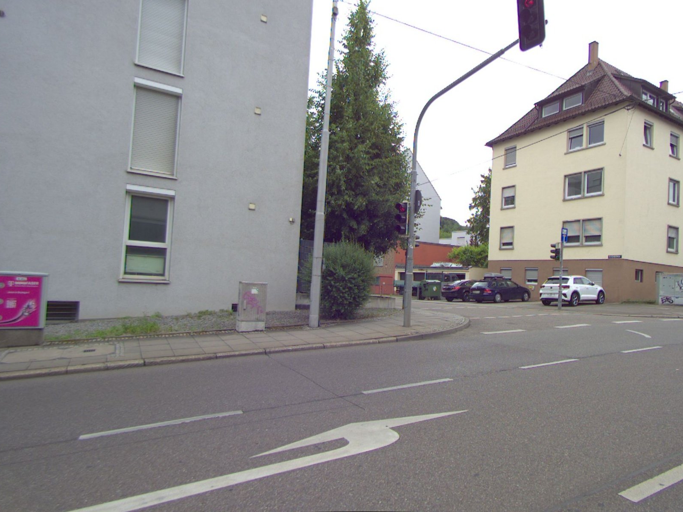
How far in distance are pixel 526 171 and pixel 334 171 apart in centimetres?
2047

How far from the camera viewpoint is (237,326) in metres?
9.59

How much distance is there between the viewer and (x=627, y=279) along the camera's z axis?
23.2 m

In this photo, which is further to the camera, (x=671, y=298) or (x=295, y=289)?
(x=671, y=298)

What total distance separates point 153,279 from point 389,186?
789 cm

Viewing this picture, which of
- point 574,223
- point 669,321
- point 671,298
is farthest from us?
point 574,223

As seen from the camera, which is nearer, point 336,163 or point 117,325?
point 117,325

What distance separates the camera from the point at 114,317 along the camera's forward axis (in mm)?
10768

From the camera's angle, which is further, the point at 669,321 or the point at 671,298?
the point at 671,298

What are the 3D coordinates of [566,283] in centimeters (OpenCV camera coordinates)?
(1162, 138, 2101)

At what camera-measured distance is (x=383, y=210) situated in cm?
1422

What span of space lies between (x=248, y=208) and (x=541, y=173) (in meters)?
22.5

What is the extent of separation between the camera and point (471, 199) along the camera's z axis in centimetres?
5258

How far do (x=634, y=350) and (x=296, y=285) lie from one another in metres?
9.21

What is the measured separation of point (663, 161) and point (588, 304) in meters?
12.8

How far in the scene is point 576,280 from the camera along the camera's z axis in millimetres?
21416

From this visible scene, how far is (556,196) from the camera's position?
1049 inches

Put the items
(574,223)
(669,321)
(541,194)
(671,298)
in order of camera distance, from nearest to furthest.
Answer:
(669,321) → (671,298) → (574,223) → (541,194)

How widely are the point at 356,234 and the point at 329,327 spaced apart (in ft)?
18.0

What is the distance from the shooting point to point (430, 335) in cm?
964

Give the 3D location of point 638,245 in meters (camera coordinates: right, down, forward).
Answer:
(17.55, -0.59, 23.82)

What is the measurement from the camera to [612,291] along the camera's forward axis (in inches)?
907

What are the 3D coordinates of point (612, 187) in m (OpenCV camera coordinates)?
(15.71, -3.80, 23.46)
